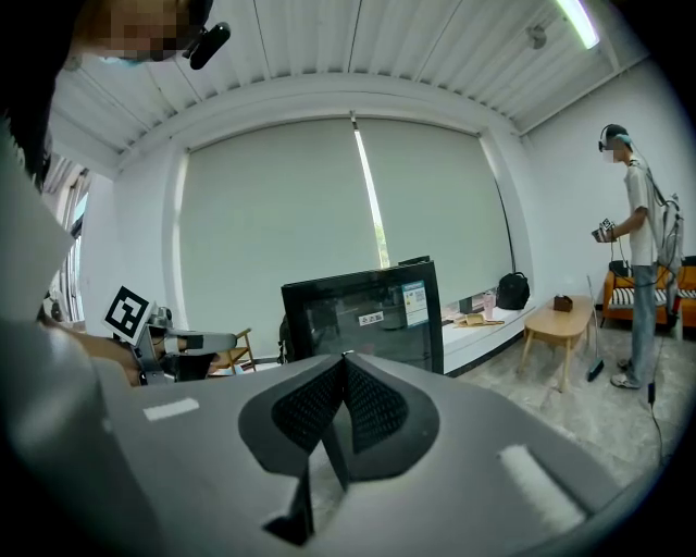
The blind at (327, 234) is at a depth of 1233 mm.
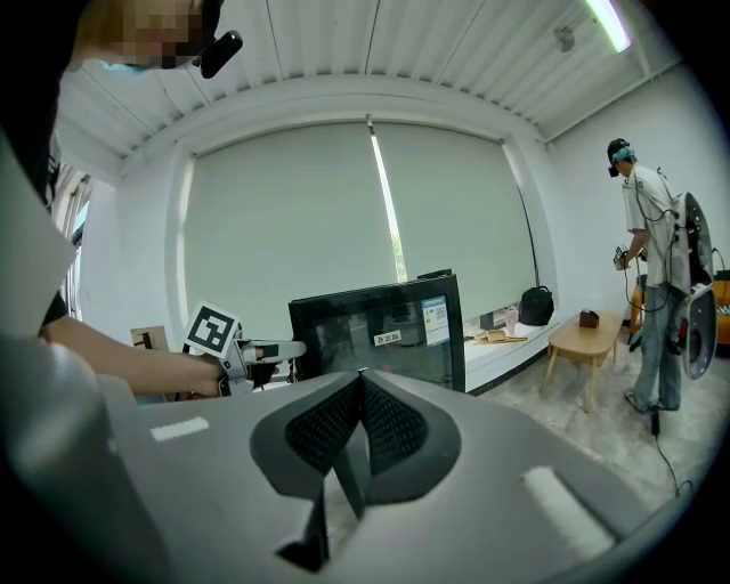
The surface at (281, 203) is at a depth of 1156 mm.
